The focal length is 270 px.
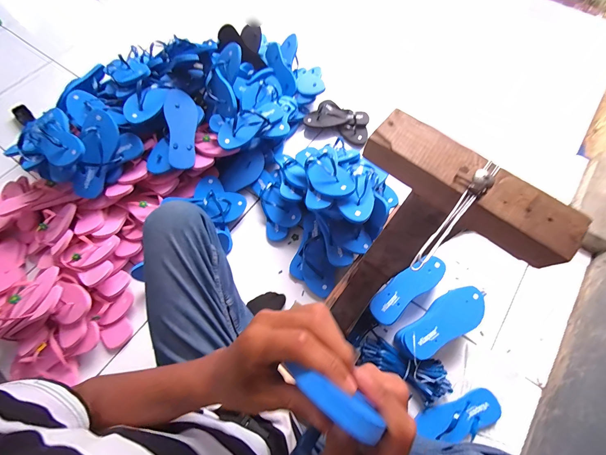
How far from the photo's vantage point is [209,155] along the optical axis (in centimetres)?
82.9

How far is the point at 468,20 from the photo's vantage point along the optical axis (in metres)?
1.66

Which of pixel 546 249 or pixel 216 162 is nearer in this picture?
pixel 546 249

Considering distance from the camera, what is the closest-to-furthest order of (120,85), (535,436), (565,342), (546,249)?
(546,249), (535,436), (565,342), (120,85)

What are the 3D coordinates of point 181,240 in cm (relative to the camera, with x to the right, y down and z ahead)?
(-20.0, 2.1, 45.2)

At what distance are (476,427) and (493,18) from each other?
6.714ft

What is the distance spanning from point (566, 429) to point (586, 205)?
2.018 feet

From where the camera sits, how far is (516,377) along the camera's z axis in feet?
2.24

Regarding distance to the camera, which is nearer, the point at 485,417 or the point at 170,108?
the point at 485,417

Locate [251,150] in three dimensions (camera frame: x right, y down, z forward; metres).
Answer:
(-0.167, -0.250, 0.890)

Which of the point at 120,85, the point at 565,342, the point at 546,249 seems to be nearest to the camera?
the point at 546,249

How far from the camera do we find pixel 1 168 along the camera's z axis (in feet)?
3.53

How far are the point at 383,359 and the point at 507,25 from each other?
6.140ft

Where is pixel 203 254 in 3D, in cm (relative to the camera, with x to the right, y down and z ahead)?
(-17.1, 4.7, 47.3)

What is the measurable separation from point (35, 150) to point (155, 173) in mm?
333

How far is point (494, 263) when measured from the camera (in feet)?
2.64

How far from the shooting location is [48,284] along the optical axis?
26.11 inches

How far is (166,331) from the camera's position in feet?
1.47

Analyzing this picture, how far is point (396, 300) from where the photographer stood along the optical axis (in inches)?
27.58

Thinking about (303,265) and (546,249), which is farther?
(303,265)

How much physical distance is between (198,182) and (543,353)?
1051mm

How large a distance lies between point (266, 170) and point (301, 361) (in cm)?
78.5

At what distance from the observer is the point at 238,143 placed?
80.1 centimetres
